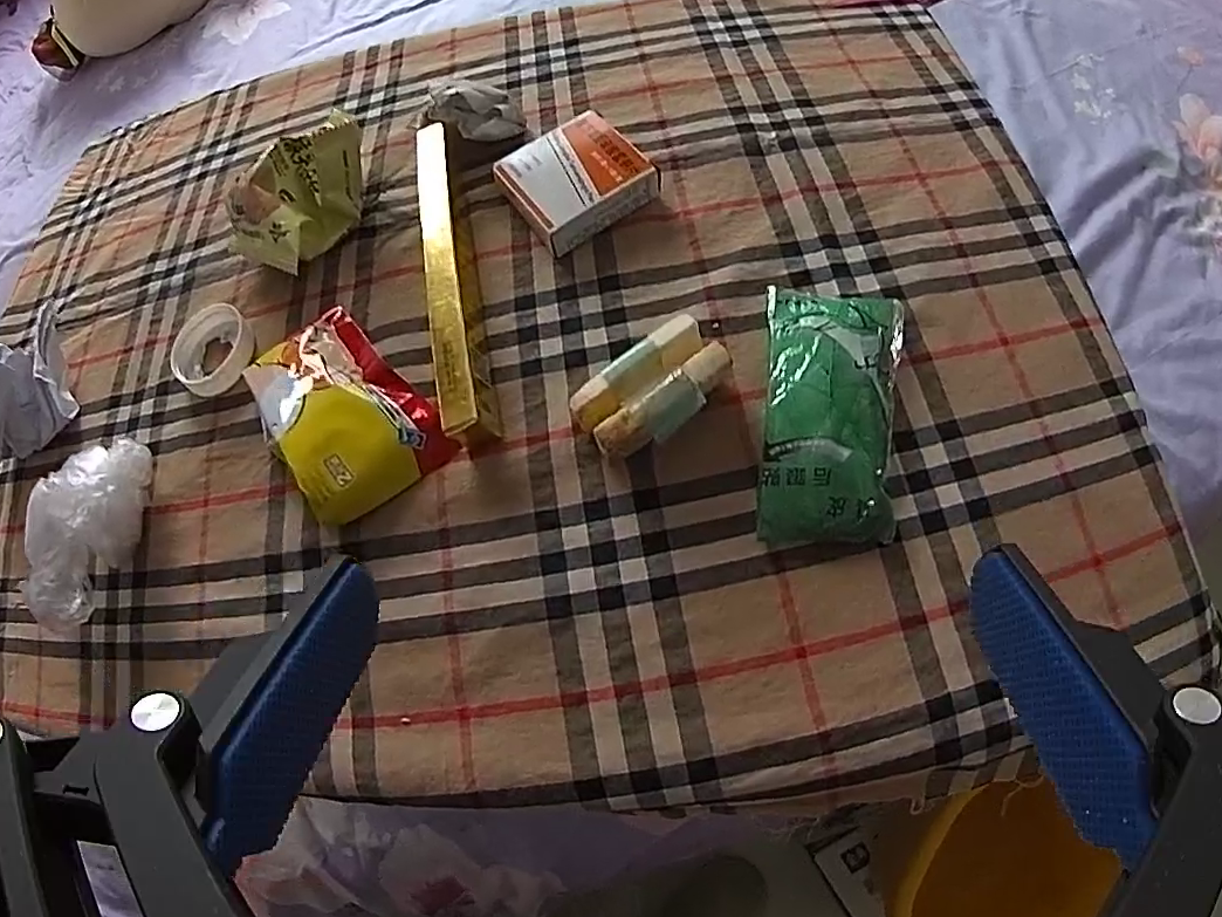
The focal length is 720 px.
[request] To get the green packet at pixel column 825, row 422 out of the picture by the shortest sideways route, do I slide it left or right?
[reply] Right
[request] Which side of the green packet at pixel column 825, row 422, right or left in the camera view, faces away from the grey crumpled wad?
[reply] Right
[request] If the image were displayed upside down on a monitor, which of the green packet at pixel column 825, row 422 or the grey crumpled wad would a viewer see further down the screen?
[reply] The grey crumpled wad
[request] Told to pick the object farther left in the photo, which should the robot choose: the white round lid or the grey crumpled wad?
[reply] The white round lid
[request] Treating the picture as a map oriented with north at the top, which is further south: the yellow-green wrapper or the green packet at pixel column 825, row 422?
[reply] The green packet
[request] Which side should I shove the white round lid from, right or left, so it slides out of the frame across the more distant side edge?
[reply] Left
